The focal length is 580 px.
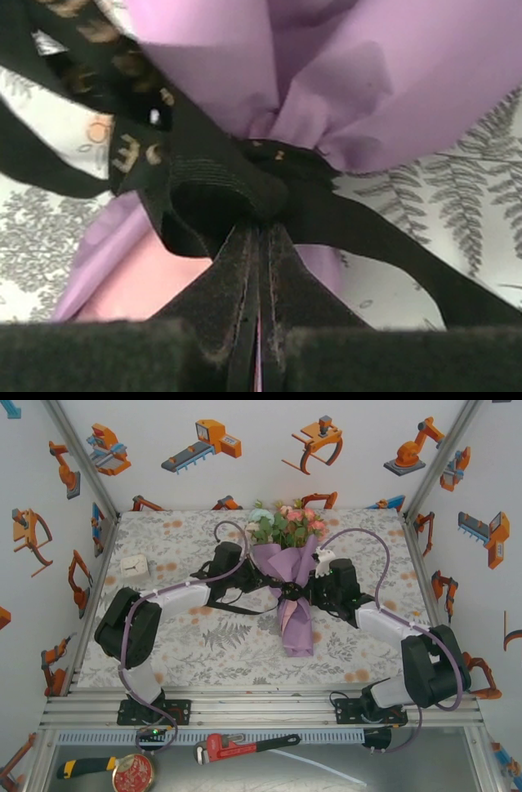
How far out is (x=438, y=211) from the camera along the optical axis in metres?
0.216

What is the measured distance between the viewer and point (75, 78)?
0.499ft

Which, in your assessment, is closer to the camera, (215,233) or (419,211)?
(215,233)

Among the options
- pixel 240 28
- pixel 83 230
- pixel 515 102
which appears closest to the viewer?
pixel 240 28

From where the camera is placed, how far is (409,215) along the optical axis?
0.717 feet

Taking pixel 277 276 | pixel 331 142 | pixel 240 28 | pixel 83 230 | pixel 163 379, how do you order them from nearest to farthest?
pixel 163 379, pixel 277 276, pixel 240 28, pixel 331 142, pixel 83 230

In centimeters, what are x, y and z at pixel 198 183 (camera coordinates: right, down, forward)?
(-1.5, -0.3, 13.5)

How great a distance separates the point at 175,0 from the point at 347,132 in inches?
2.40

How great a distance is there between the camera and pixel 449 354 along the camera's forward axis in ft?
0.111

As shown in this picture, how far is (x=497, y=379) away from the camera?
33 mm

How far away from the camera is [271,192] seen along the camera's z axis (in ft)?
0.477

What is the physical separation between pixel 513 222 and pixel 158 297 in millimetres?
133

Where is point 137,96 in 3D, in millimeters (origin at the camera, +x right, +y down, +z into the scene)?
(-32, -26, 149)

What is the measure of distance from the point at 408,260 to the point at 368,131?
0.150 feet

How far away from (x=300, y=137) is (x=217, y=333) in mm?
95

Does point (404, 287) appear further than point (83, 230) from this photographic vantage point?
No

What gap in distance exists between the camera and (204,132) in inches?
5.34

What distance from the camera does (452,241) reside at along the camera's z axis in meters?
0.214

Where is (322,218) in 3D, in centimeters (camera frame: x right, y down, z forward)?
(1.8, 0.6, 16.8)

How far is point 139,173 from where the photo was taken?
0.155 m

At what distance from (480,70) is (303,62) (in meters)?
0.051

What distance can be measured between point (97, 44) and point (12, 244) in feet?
0.522
